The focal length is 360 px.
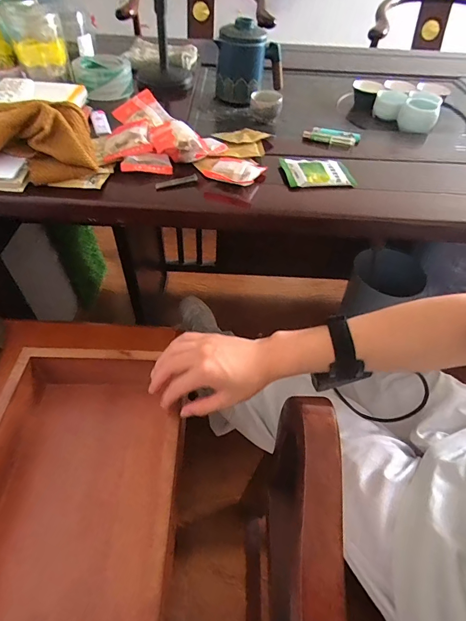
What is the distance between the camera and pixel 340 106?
69.4cm

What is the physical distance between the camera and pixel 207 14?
1.346 metres

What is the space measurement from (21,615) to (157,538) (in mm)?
159

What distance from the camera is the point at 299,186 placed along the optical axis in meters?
0.479

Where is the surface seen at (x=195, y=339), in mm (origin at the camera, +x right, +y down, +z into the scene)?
(-45, 34, 418)

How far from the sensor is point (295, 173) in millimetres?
492

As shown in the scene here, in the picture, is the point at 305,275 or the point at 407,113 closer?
the point at 407,113

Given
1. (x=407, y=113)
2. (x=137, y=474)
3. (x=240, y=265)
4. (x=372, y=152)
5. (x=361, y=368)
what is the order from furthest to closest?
1. (x=240, y=265)
2. (x=407, y=113)
3. (x=372, y=152)
4. (x=137, y=474)
5. (x=361, y=368)

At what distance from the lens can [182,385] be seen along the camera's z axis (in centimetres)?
38.9

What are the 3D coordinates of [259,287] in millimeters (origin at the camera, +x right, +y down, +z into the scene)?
(96, -87, 1318)

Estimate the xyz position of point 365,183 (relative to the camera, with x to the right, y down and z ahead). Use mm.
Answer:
(209, -202, 563)

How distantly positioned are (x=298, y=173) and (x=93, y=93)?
1.406ft

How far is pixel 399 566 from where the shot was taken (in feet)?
1.226

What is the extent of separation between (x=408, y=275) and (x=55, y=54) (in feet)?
3.208

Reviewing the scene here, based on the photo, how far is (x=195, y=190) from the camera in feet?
1.574

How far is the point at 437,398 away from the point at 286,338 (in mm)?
242

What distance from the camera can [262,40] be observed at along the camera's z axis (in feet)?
1.941

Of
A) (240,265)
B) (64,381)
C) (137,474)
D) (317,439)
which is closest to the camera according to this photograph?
(317,439)

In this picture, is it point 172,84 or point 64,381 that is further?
point 172,84

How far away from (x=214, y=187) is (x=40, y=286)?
0.667 metres

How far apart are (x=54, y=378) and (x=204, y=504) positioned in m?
0.570

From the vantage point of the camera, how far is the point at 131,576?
0.374 metres

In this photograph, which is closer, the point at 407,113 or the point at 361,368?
the point at 361,368
